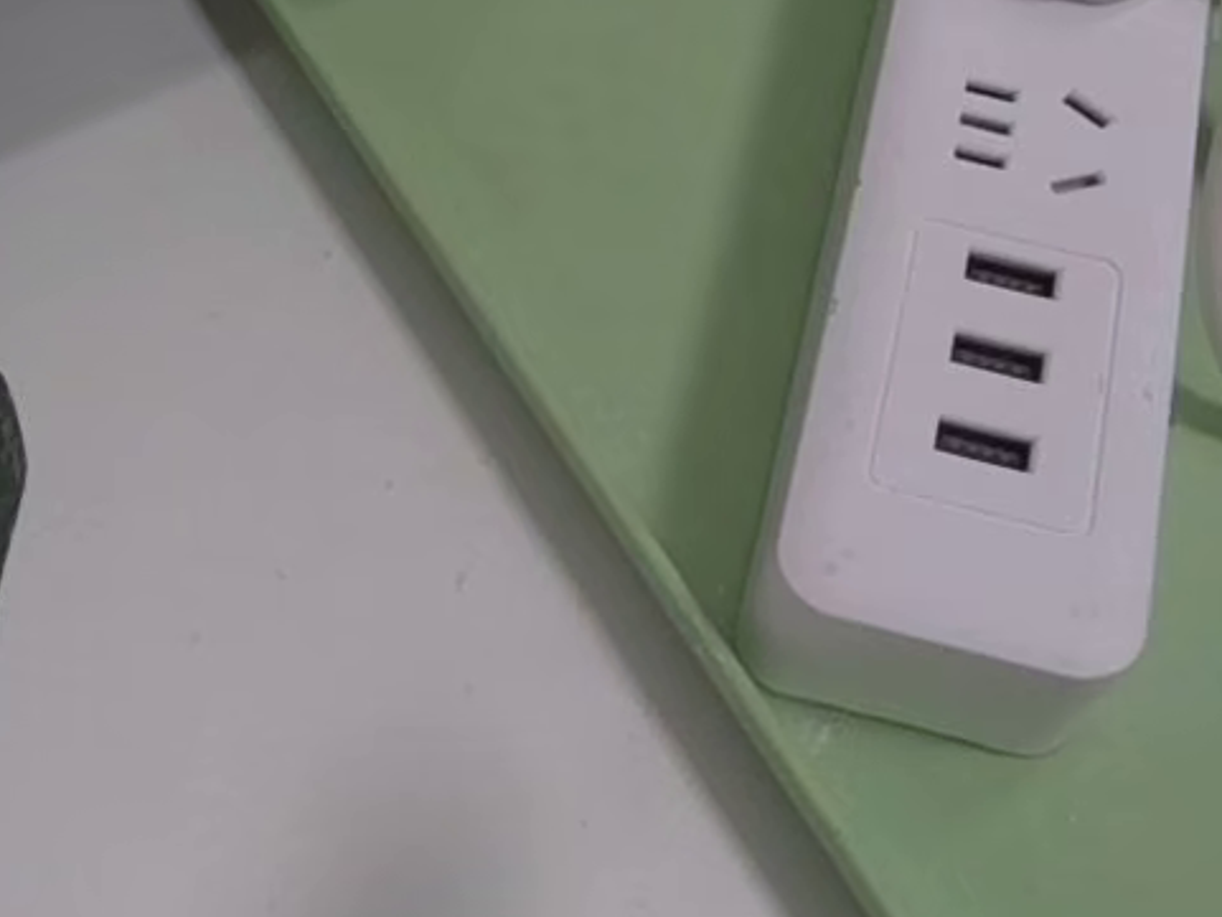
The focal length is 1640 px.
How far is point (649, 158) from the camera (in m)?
0.273
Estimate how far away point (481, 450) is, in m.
0.252
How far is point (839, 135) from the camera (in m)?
0.276
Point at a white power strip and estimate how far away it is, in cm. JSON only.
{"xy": [966, 506], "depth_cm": 21.0}
